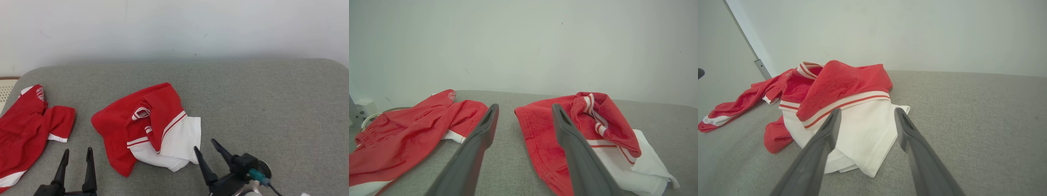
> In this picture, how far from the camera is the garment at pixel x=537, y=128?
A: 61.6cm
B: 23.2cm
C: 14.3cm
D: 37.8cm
B
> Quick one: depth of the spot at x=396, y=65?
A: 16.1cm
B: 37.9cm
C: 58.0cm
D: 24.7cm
C
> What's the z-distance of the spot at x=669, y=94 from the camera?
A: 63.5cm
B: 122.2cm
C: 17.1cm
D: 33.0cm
A
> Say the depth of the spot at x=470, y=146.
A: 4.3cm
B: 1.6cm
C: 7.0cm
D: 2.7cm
C
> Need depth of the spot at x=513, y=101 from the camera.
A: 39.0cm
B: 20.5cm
A
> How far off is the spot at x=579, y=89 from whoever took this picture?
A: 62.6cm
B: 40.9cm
A
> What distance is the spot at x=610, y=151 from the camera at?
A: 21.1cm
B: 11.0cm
A
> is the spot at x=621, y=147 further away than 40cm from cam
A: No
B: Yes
A
